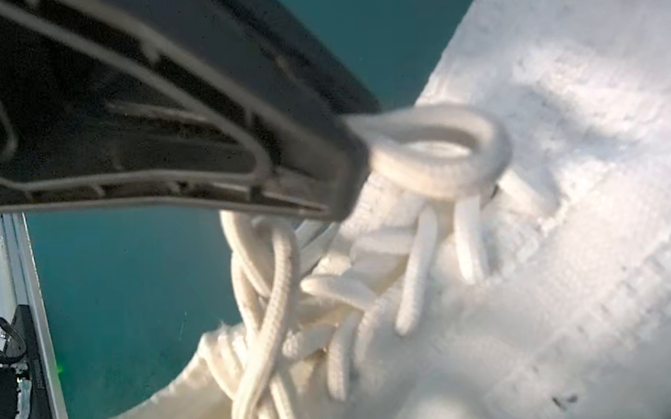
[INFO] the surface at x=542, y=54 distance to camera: 4.9 inches.
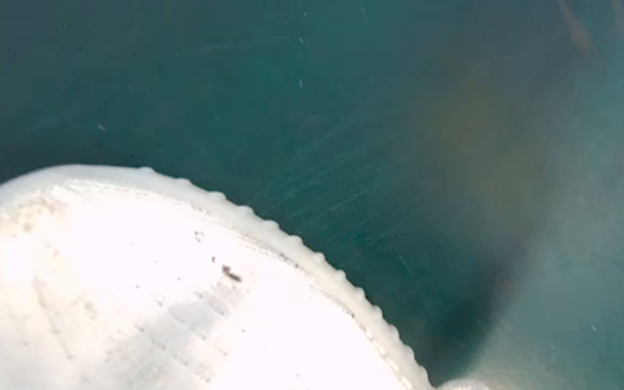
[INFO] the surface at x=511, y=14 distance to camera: 9.3 inches.
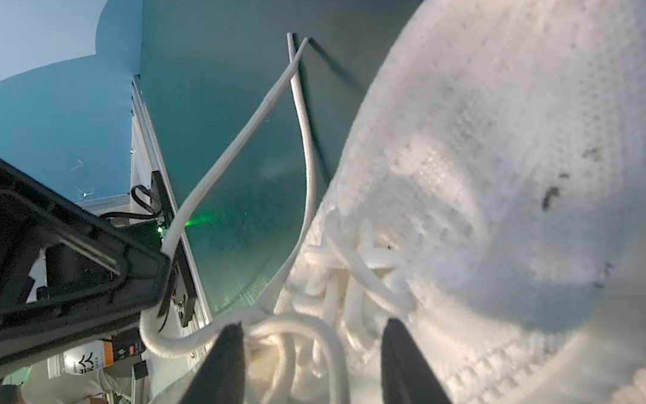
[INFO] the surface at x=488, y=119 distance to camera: 3.8 inches.
